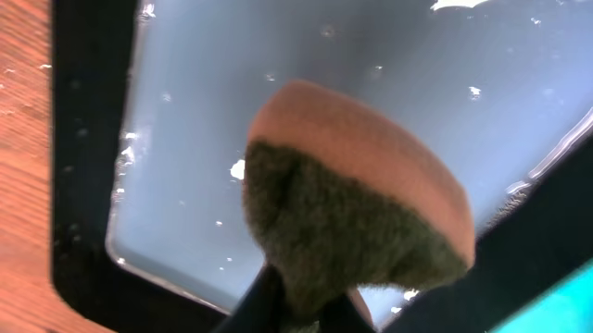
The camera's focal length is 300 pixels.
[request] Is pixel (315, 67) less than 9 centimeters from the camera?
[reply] no
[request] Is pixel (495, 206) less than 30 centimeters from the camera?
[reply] yes
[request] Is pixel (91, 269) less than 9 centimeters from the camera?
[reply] no
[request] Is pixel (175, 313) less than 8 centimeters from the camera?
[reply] no
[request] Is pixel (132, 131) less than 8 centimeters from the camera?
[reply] no
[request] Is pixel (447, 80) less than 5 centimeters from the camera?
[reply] no
